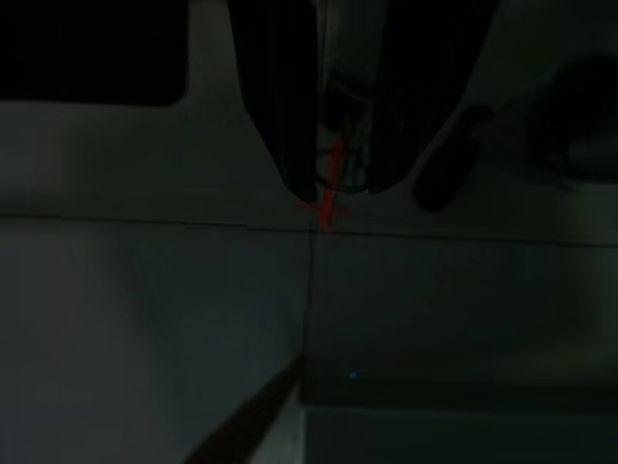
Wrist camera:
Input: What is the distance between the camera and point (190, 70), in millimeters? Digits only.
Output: 616
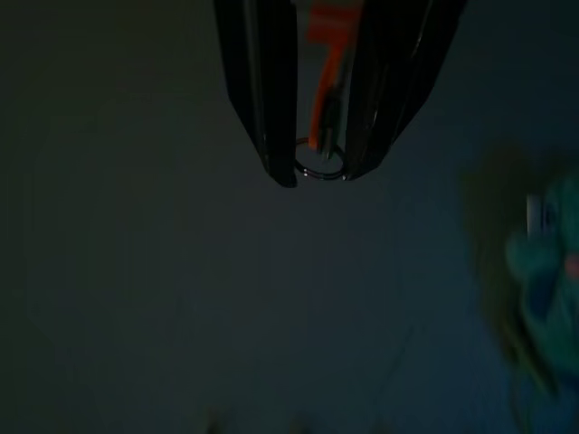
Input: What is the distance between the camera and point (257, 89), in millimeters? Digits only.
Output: 74
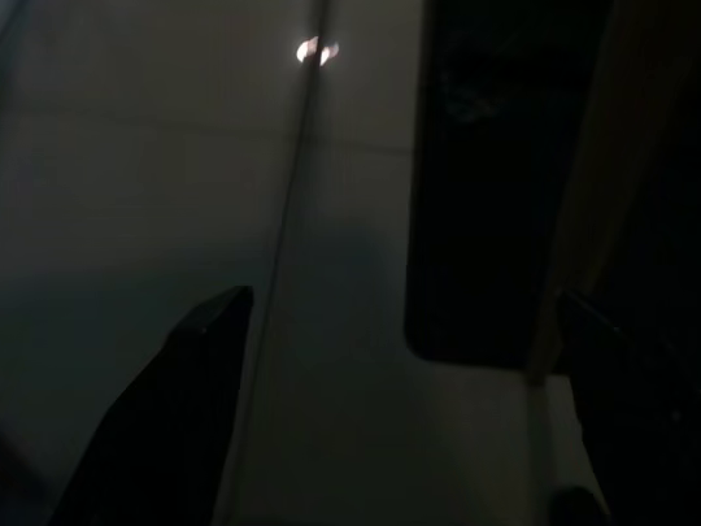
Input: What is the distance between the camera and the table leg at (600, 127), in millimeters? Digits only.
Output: 321
